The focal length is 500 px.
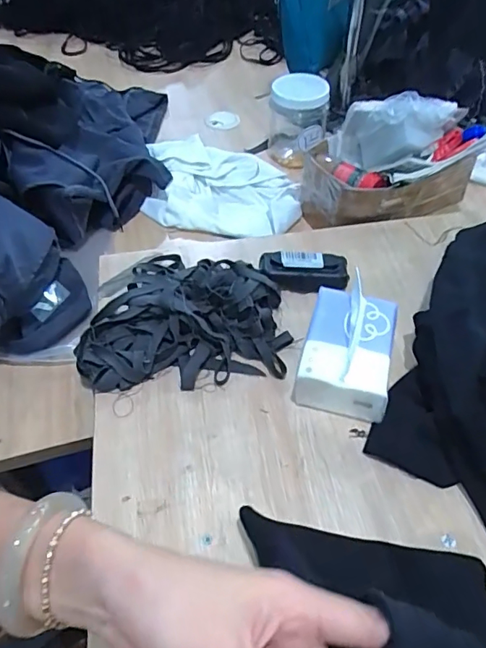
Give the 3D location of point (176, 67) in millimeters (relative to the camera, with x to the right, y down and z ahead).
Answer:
(-146, -566, 1084)

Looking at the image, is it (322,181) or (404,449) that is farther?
(322,181)

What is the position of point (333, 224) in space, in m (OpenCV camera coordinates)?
(0.128, -0.140, 0.698)

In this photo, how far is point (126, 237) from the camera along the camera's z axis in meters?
0.755

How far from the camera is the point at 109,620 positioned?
0.242 m

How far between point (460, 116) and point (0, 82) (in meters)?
0.649

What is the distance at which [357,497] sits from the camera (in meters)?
0.457

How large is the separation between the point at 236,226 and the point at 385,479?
429 mm

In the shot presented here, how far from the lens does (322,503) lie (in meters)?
0.454

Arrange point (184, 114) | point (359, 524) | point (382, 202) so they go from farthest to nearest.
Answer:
point (184, 114)
point (382, 202)
point (359, 524)

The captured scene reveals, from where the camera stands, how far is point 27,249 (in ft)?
1.849

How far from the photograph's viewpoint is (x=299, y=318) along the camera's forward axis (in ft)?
1.901

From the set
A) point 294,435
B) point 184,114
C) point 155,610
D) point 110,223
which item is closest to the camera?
point 155,610

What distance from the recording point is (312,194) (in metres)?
0.721

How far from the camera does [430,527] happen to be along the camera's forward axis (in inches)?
17.21

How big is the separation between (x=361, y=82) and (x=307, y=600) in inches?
36.21

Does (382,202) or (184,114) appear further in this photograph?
(184,114)

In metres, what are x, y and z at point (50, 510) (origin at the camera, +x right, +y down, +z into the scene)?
(-0.104, 0.101, 0.275)

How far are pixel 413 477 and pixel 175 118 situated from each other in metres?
0.778

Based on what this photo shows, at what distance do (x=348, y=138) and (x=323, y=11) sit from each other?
0.254 m

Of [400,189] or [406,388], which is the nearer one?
[406,388]

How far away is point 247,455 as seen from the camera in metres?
0.477

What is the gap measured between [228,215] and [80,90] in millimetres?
336
